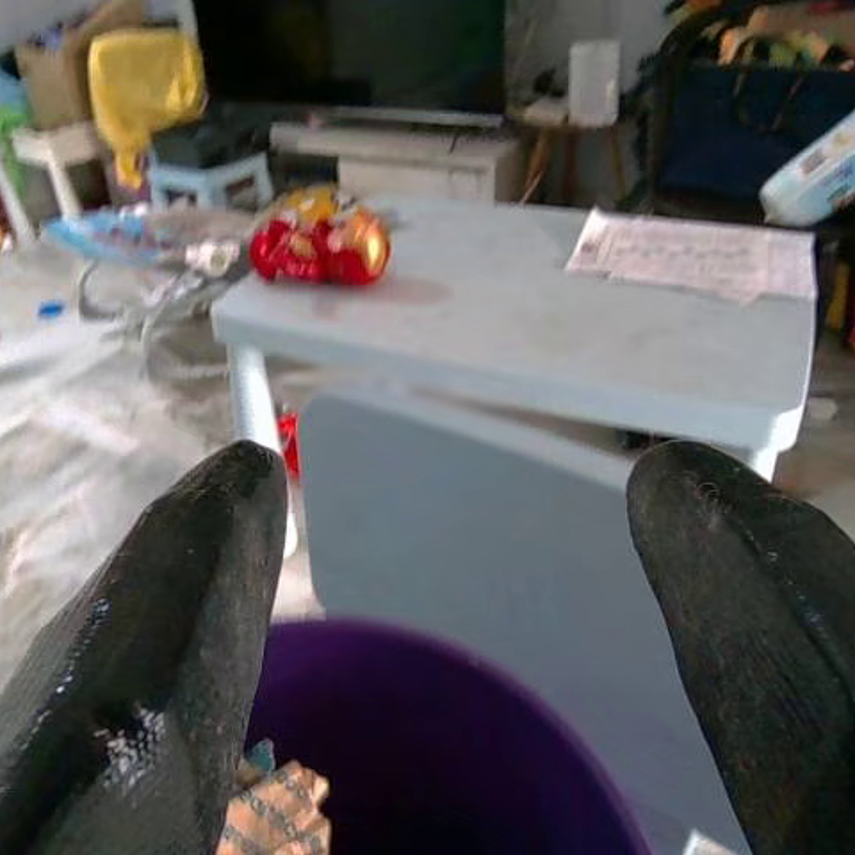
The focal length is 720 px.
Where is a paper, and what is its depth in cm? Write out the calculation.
Location: (731, 262)
Opposite edges: (576, 247), (815, 272)
Size in the image = sqrt((815 - 576)^2 + (272 - 247)^2) = 240 px
Physical size ≈ 31.1 cm
Distance from the camera = focal length * physical size / size in the image = 720 * 31.1 / 240 = 93.3 cm
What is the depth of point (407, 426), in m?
0.42
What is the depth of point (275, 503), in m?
0.10
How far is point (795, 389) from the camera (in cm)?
73.7
